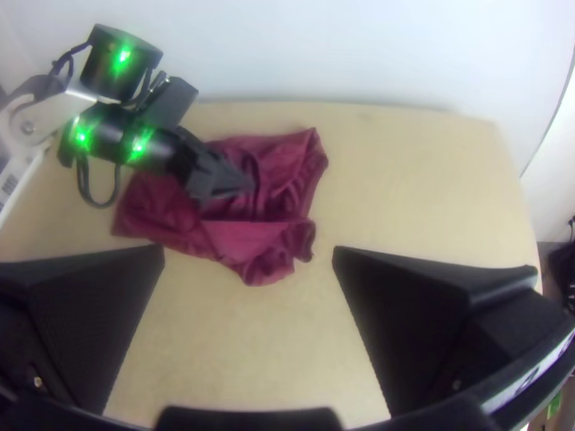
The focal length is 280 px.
<question>What's the z-distance of point <72, 12> from the camera?</question>
<answer>Approx. 43.0 centimeters.</answer>
<question>Find the distance between point <110, 309> and the camera.</question>
<answer>Approx. 6.5 centimeters.</answer>
<question>How far apart, point to point, are point <465, 45> and point <72, 12>?</question>
<answer>Approx. 103.2 centimeters.</answer>
<question>Would you say point <130, 256> sits under 10 centimeters away from the camera? Reply YES or NO.</question>
<answer>YES.</answer>
<question>Please tell me the depth of point <94, 191> as seen from the camera.</question>
<answer>Approx. 48.0 centimeters.</answer>
<question>Of point <97, 179> and point <25, 111>, which sits deeper in the scene?</question>
<answer>Point <97, 179>.</answer>
<question>What's the depth of point <465, 45> in this frame?</question>
<answer>Approx. 41.4 centimeters.</answer>
